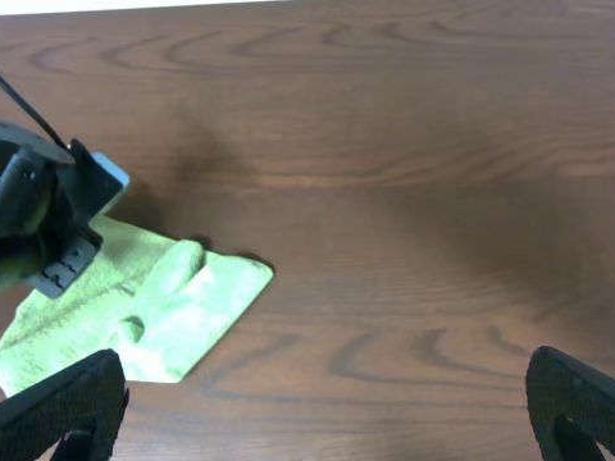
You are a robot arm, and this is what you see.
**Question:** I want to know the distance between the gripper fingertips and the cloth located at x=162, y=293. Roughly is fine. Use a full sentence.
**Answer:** The cloth located at x=162, y=293 is located 0.38 m from the end effector's fingertips.

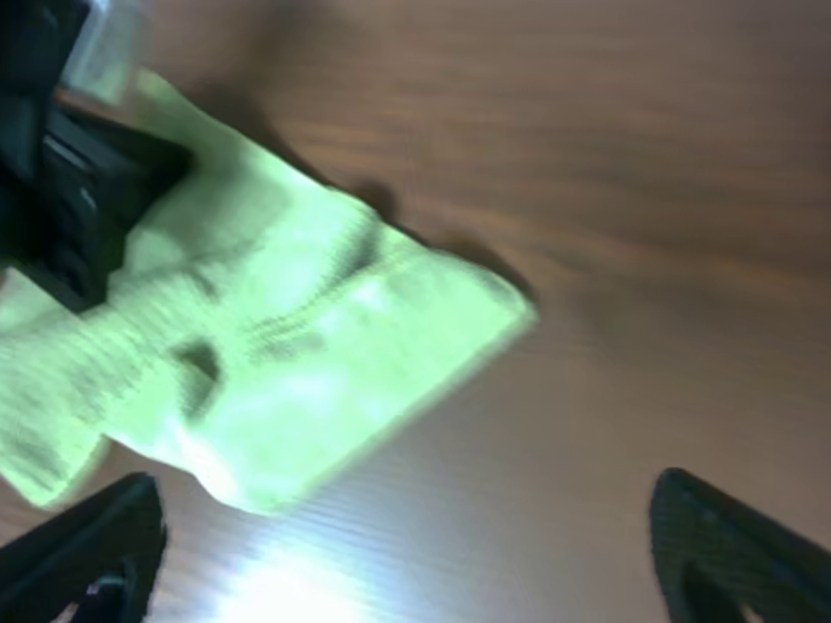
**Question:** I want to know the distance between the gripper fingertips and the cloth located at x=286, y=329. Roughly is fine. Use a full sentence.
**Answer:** The cloth located at x=286, y=329 is located 0.19 m from the end effector's fingertips.

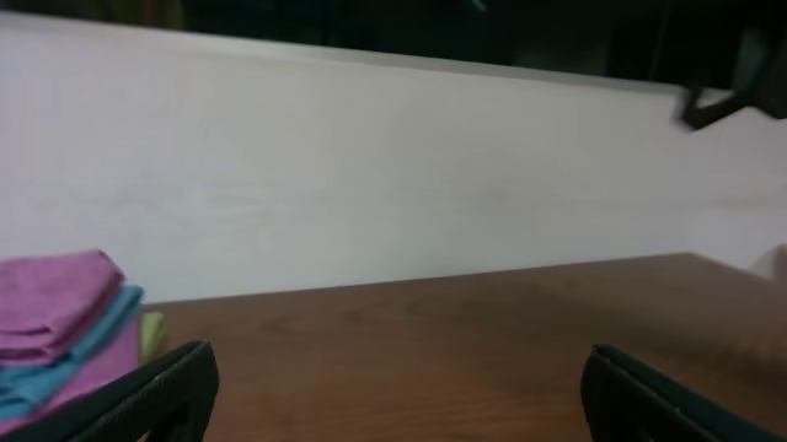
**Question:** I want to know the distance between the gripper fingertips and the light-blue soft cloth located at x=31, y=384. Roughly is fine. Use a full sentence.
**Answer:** The light-blue soft cloth located at x=31, y=384 is located 0.39 m from the end effector's fingertips.

